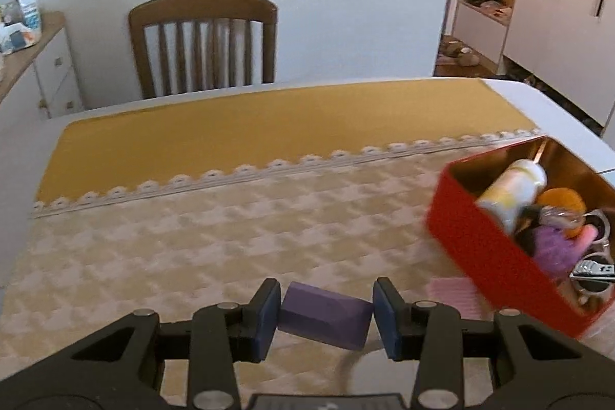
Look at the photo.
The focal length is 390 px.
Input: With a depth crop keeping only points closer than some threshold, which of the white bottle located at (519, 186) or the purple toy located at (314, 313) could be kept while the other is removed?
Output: The purple toy
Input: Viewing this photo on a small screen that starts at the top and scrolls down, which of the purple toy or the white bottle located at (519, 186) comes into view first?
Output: The white bottle
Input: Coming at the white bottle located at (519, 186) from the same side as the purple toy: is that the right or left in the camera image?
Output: Left
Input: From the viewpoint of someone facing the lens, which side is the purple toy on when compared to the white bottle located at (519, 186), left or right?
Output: Right
